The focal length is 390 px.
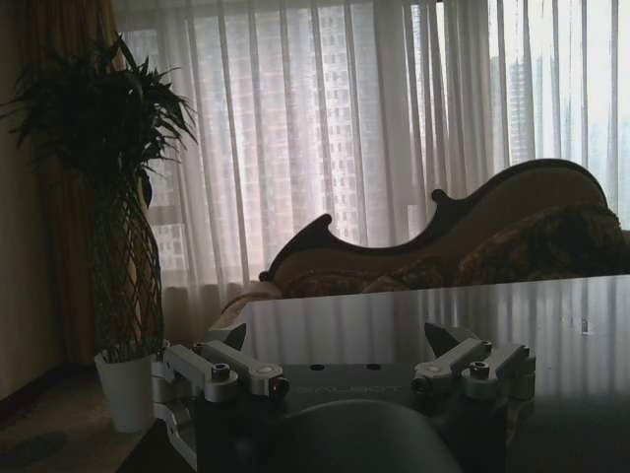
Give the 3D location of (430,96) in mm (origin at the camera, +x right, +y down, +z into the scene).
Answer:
(700, -888, 2355)

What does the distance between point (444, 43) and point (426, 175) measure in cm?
80.1

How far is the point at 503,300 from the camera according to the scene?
558 millimetres

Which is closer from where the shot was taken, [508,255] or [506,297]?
[506,297]

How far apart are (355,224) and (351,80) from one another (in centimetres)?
87.2

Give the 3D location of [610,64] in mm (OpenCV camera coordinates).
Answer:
(1787, -1072, 2327)

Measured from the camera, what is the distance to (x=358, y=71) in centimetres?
233.5

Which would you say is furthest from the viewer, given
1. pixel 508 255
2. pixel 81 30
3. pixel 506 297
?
pixel 81 30

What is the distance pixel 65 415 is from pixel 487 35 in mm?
3143

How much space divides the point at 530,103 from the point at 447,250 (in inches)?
50.73

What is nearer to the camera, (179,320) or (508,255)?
(508,255)

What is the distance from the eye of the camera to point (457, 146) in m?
2.38

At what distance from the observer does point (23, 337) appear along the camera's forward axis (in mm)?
2089

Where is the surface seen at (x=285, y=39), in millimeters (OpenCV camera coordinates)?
(-180, -1210, 2313)

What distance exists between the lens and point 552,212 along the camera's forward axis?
1.58 meters

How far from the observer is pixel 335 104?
92.65 inches

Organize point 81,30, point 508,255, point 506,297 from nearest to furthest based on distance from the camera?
point 506,297, point 508,255, point 81,30

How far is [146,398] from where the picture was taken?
5.401ft

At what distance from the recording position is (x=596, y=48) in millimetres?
2320

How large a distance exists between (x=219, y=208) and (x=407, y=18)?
5.310 ft

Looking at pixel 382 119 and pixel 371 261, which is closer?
pixel 371 261

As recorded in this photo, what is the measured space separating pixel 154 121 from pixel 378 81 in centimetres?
134.6

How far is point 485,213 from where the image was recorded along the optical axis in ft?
5.89
